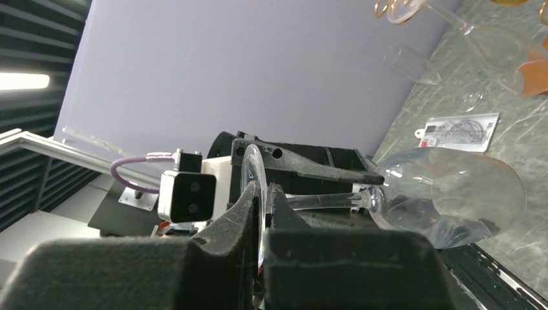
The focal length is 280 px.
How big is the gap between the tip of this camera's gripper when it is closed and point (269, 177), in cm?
6.8

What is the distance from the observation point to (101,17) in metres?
0.71

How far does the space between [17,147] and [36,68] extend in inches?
98.78

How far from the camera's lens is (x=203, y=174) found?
24.4cm

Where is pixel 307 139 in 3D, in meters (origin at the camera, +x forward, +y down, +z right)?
(0.851, -0.044, 0.085)

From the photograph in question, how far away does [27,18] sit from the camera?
7.315 ft

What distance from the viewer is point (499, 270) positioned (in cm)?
42.8

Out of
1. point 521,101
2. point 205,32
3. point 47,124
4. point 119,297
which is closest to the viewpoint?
point 119,297

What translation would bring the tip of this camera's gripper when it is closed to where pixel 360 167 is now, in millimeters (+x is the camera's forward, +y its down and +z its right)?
(63, -8, 68)

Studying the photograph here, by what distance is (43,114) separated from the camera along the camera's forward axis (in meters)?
2.86

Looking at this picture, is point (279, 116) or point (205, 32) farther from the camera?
point (279, 116)

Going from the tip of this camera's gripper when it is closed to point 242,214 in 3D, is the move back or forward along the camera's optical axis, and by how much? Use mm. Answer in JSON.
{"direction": "back", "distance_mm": 55}

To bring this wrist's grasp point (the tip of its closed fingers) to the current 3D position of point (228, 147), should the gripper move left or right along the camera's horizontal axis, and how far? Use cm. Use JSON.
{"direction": "left", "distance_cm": 5.1}

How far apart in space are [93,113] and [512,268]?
1.00 meters

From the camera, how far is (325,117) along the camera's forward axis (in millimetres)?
832

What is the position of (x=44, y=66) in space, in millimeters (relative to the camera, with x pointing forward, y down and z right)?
(2596, -820, -2194)

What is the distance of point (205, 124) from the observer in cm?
82.0

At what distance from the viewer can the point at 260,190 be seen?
0.415 ft

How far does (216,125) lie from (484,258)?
2.251 ft

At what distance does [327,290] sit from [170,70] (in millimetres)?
831

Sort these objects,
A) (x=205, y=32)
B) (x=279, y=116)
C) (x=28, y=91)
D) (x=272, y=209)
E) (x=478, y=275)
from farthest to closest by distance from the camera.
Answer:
1. (x=28, y=91)
2. (x=279, y=116)
3. (x=205, y=32)
4. (x=478, y=275)
5. (x=272, y=209)

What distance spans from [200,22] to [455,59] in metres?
0.65

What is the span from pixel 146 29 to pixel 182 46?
0.10 metres

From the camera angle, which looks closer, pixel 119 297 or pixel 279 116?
pixel 119 297

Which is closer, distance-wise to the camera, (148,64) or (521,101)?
(521,101)

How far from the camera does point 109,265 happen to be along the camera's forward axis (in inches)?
1.23

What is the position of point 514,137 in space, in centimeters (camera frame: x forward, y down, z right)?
(48.3, -2.8, 41.0)
